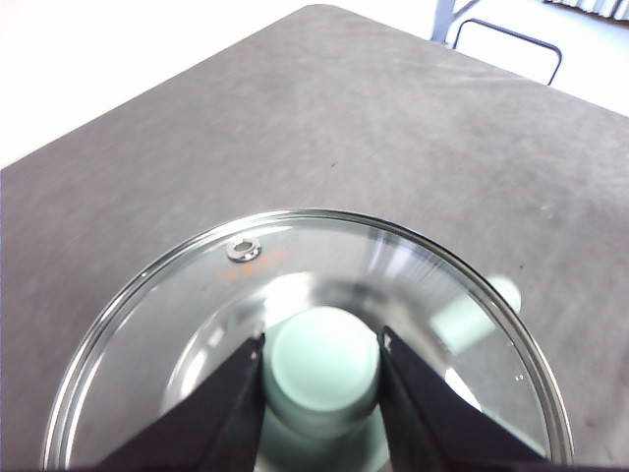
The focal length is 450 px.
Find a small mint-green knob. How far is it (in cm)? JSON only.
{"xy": [321, 354], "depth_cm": 10.8}
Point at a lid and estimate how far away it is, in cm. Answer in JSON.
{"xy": [262, 269], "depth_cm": 17.4}
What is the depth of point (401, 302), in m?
0.178
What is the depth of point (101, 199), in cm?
48.8
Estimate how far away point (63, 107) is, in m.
0.539
